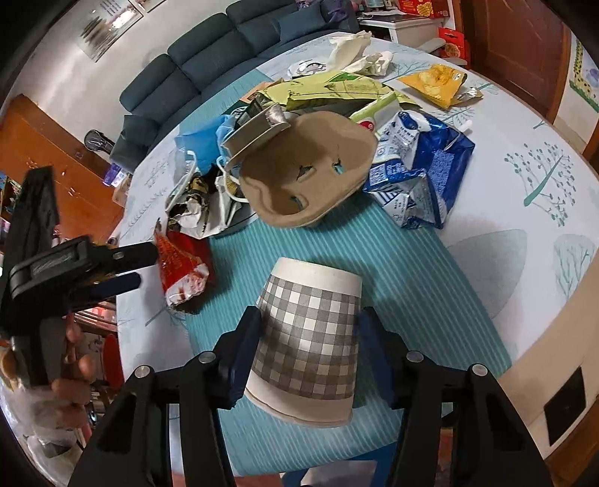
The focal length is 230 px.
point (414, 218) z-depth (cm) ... 15.7
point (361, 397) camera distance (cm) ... 14.5
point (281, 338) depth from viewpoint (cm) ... 11.6
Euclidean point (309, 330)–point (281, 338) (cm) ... 1.6
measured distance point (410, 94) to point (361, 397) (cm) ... 34.7
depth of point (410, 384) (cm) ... 6.4
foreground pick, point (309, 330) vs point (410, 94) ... point (309, 330)
